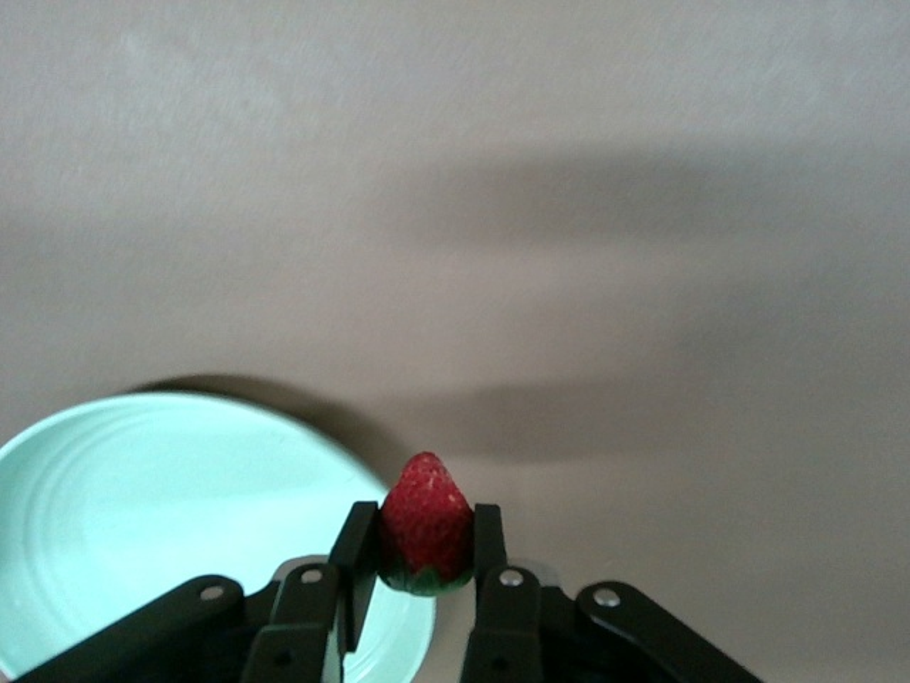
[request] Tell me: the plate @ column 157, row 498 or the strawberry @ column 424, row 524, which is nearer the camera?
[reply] the strawberry
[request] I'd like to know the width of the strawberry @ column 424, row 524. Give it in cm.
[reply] 2.6 cm
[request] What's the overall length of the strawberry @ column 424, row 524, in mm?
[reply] 38 mm
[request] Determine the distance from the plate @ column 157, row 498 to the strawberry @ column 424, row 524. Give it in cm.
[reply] 15.8 cm
